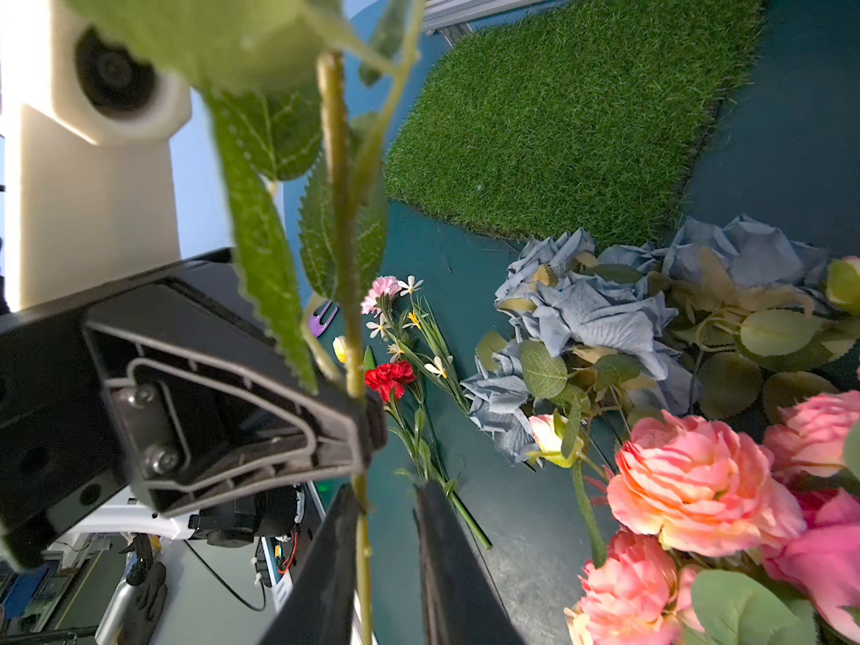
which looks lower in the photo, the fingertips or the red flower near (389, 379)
The fingertips.
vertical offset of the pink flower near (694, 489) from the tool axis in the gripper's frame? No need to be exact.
Down by 63 millimeters.
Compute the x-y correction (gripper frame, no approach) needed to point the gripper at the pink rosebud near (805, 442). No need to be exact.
Right by 215 millimeters, down by 55 millimeters.
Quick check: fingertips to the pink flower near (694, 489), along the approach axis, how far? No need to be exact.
~58 millimeters.
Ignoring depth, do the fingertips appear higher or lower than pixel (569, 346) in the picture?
Lower.
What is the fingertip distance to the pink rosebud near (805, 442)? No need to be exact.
~235 millimeters.
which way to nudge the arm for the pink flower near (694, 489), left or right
Right.
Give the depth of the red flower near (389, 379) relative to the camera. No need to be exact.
~440 millimeters.
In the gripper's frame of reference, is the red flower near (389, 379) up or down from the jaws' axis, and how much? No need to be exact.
Down by 183 millimeters.
